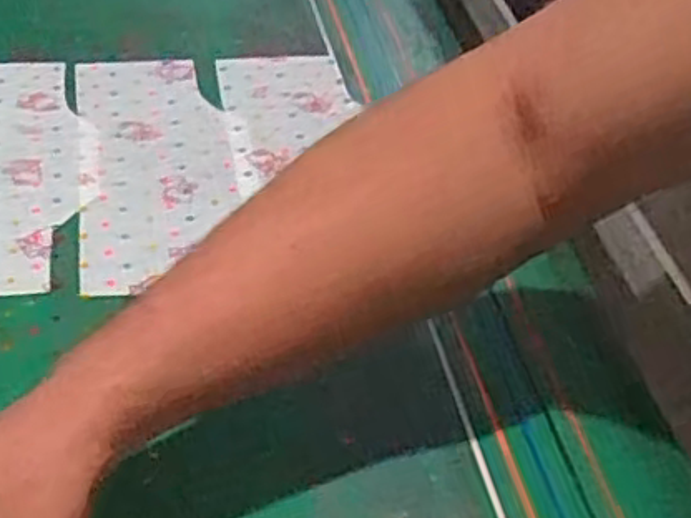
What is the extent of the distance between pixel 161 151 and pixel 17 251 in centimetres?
15.2

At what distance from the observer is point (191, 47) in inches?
32.67

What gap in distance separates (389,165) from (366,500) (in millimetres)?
200

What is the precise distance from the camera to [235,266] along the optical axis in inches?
15.76

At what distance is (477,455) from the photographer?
543 mm

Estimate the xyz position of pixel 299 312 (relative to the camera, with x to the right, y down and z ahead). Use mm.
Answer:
(-20, 23, 405)

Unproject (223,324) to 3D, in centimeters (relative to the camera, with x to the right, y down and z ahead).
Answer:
(-5.3, 2.8, 39.5)

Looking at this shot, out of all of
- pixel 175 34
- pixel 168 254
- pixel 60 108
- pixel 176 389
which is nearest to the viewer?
pixel 176 389

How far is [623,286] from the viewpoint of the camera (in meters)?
0.653

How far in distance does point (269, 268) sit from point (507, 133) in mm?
112

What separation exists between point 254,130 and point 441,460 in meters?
0.326

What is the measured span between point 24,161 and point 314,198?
36.2cm

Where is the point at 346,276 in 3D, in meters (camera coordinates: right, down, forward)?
(-0.001, 0.008, 0.407)

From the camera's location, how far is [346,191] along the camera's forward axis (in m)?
0.407

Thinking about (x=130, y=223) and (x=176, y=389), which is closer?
(x=176, y=389)

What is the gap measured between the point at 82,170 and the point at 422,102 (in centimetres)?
34.9

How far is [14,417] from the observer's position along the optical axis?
0.370m

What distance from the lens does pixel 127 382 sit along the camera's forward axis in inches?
14.87

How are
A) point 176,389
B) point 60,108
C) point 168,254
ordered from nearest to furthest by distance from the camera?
1. point 176,389
2. point 168,254
3. point 60,108

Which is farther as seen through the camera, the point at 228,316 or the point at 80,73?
the point at 80,73

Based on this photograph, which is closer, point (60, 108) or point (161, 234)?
point (161, 234)

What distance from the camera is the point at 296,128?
2.470 ft

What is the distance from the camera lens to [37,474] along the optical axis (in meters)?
0.358
